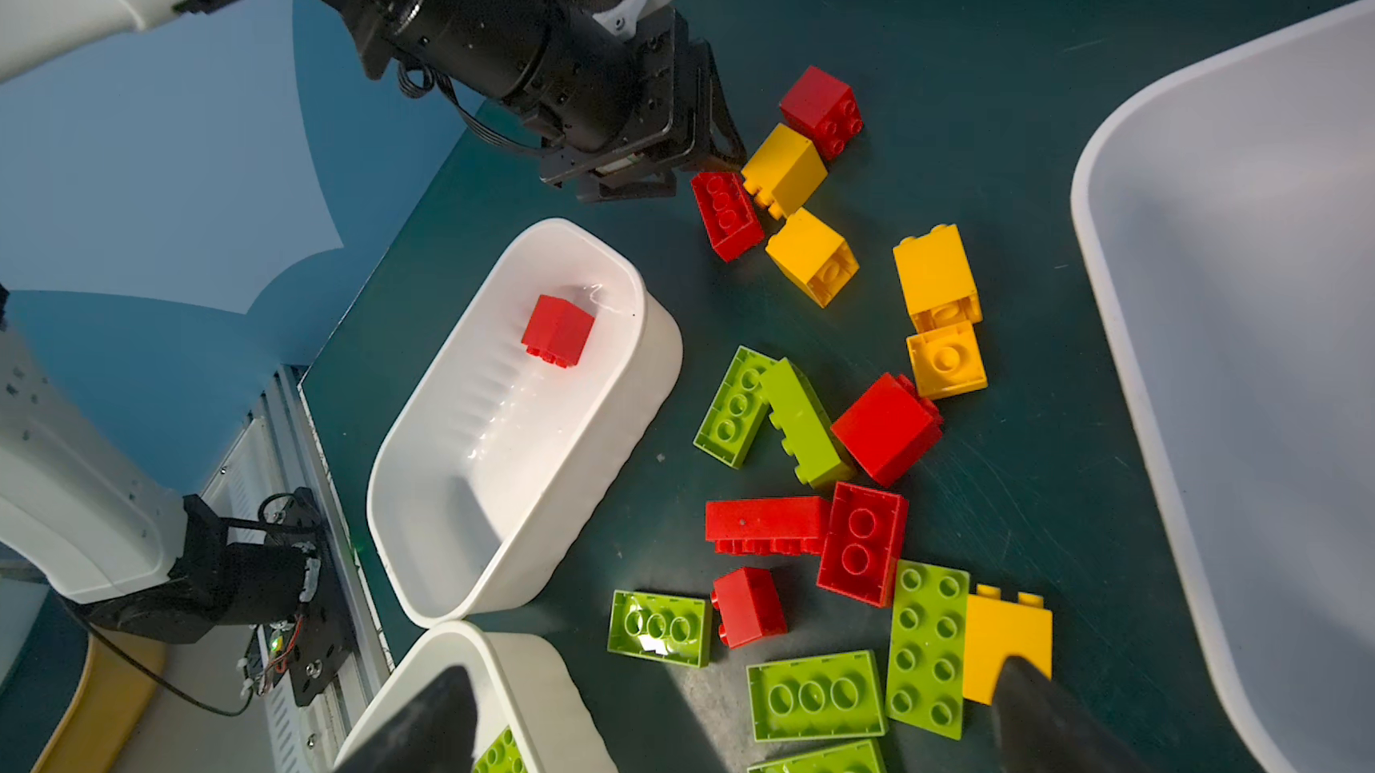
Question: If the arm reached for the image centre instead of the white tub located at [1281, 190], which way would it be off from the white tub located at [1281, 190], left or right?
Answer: Left

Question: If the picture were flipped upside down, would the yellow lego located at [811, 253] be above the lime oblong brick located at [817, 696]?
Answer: No

